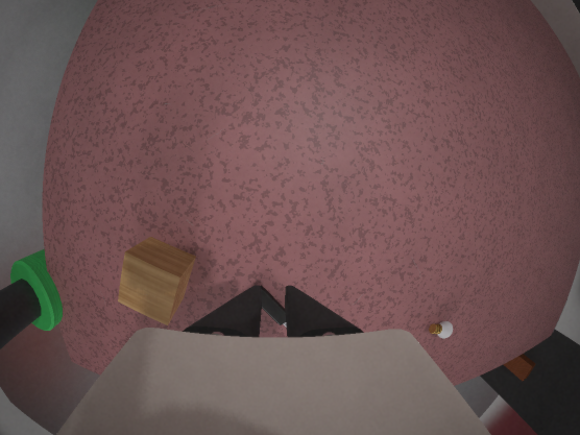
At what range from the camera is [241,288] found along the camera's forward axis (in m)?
0.18

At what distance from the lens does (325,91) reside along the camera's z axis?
16.2cm

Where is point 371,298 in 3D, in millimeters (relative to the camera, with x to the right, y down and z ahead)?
(76, 74, 197)

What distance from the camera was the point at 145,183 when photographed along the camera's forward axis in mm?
154

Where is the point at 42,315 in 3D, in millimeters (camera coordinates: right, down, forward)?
(-274, 107, 134)

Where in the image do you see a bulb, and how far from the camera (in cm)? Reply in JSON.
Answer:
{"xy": [441, 329], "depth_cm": 20.2}

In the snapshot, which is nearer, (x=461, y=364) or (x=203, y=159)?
(x=203, y=159)

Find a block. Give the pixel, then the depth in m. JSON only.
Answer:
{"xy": [154, 279], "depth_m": 0.127}

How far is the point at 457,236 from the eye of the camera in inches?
7.92

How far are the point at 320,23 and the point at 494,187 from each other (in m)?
0.26

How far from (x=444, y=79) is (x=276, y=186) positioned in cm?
20.5

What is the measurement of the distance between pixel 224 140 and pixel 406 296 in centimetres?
21.6

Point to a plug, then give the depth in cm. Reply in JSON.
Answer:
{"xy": [273, 308], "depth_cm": 17.7}

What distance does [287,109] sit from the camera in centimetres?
16.0

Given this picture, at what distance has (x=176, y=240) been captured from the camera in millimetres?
165

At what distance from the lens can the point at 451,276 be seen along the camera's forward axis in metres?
0.21

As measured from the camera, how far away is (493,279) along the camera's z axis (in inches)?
8.89

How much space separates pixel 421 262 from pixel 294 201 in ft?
0.46

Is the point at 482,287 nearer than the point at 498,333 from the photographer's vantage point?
Yes

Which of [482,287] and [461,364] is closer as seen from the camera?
[482,287]
